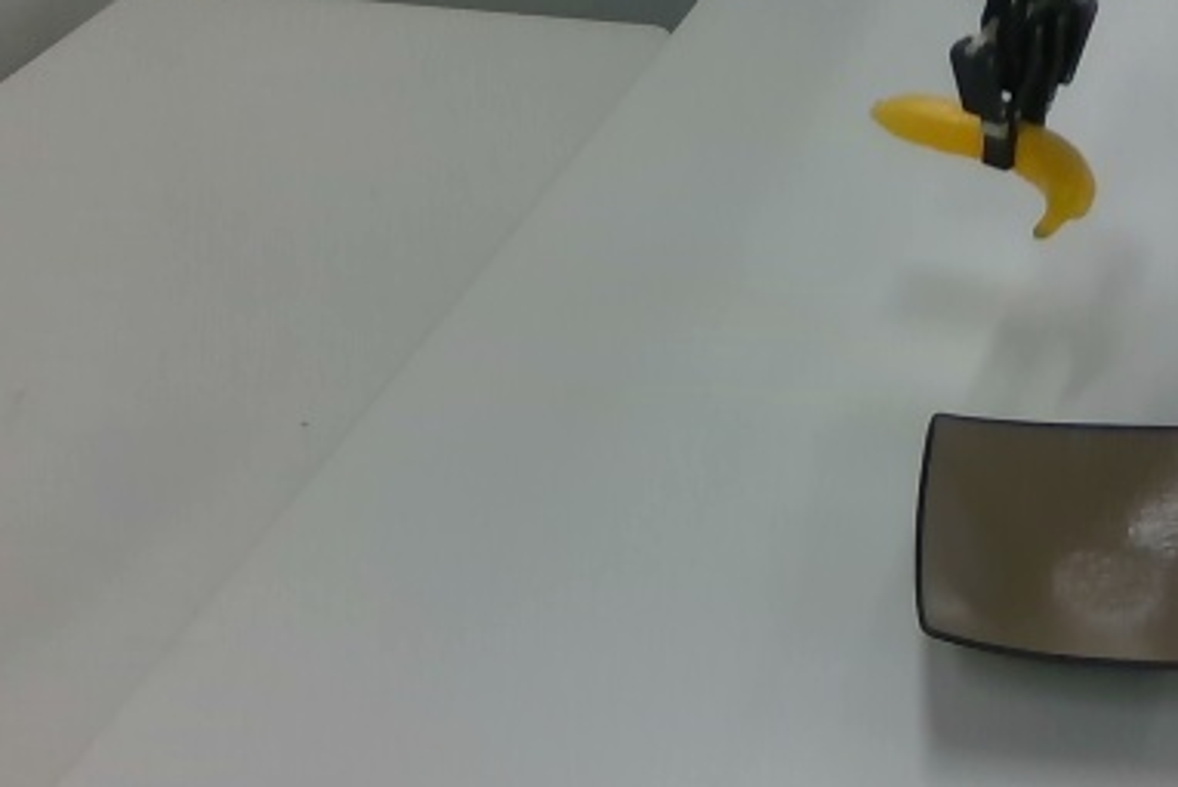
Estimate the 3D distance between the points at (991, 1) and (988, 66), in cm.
4.3
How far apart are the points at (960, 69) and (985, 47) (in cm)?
2.2
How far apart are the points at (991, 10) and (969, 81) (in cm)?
4.7
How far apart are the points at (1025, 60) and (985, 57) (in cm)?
4.5
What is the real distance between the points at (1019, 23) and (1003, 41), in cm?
1.5
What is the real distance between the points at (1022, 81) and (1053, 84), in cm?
4.8
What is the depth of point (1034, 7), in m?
1.222
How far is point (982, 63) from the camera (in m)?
1.201
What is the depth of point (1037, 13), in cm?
122.7
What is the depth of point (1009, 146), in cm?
127.1
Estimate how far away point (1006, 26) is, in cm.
120.8
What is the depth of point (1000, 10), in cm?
120.8
